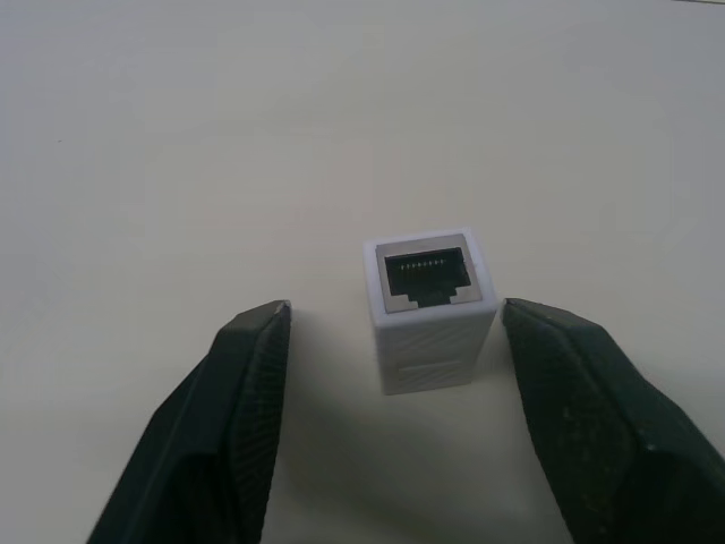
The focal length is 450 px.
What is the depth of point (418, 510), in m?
0.085
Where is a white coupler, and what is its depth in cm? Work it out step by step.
Location: (431, 323)
Endpoints: (371, 319), (498, 300)
Size in the image = sqrt((498 - 371)**2 + (319 - 300)**2) = 128 px
Physical size ~ 2.2 cm
Depth = focal length * physical size / size in the image = 450 * 2.2 / 128 = 7.7 cm
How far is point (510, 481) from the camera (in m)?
0.085
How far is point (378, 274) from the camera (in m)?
0.085
